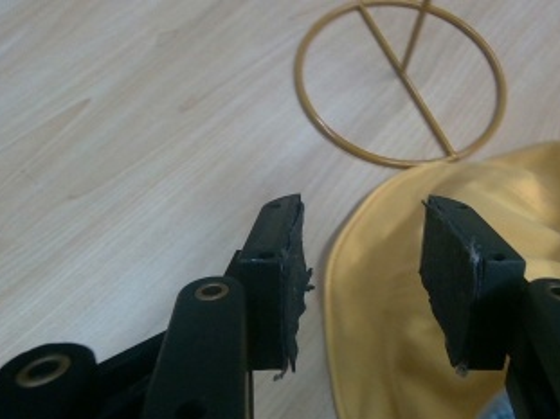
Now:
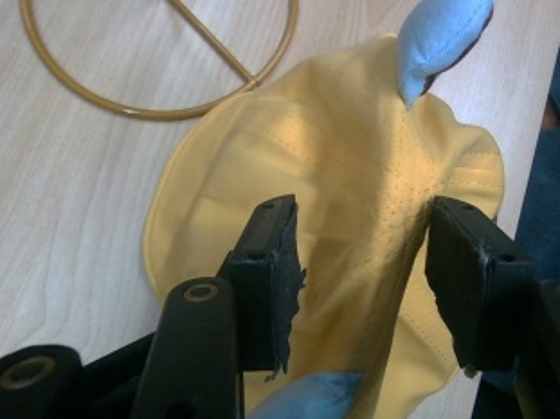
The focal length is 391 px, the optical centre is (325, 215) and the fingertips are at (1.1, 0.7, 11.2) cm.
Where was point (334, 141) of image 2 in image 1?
out of view
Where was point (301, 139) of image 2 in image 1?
[539, 197]
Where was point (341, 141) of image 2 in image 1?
out of view
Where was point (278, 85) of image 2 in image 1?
[505, 157]
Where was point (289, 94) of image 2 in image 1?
[518, 164]
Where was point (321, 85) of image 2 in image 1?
out of view
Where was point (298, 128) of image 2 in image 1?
[535, 188]
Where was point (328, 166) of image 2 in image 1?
out of view
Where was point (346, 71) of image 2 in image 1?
out of view
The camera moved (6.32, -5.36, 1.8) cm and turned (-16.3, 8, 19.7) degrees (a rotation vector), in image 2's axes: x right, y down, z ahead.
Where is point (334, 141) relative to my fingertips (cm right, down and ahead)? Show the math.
In image 1: out of view, so can't triangulate
Estimated depth ≈ 14.1 cm
Right of the camera = (x - centre x) * depth / focal length = (334 - 325) * 14.1 / 391 = 0.3 cm
Down from the camera = (y - centre y) * depth / focal length = (141 - 215) * 14.1 / 391 = -2.7 cm
Offset = (right, down, depth) - fingertips = (0.3, -2.7, 14.1) - (1.1, 0.7, 11.2) = (-0.8, -3.4, 2.9) cm
Between the fingers? no
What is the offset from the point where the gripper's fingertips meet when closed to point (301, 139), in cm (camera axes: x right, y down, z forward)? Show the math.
In image 1: (539, 197)
Lens distortion: small
Corrected for the turn = (539, 197) rotated by (16.3, -8, -19.7) degrees = (449, 23)
Parallax in x = 449 - 301 = 148 px
Pixels from centre = 449 - 325 = 124 px
Depth = (focal length * move right - pixels from centre * move ahead) / parallax = (391 * 6.32 - 124 * 1.8) / 148 = (2471.12 - 223.2) / 148 = 2247.92 / 148 = 15.2 cm
Right of the camera = (x - centre x) * depth / focal length = (301 - 325) * 15.2 / 391 = -0.9 cm
Down from the camera = (y - centre y) * depth / focal length = (139 - 215) * 15.2 / 391 = -3.0 cm
Offset = (right, down, depth) - fingertips = (-0.9, -3.0, 15.2) - (1.1, 0.7, 11.2) = (-2.0, -3.7, 4.0) cm
Between the fingers? no
